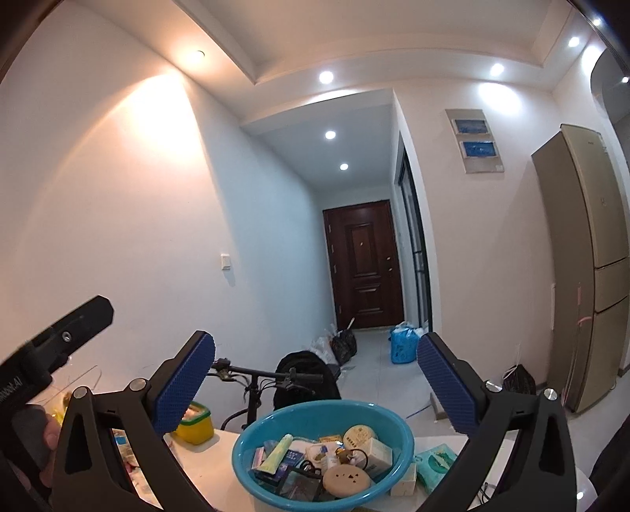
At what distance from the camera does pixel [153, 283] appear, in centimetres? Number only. 89
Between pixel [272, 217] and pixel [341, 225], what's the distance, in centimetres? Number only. 218
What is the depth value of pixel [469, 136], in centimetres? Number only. 122
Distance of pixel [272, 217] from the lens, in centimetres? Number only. 221
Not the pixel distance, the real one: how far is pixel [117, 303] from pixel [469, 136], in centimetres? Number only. 213
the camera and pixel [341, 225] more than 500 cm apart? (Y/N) N
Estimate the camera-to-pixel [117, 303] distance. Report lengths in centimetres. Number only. 68
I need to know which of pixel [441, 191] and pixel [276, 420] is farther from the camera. pixel [441, 191]
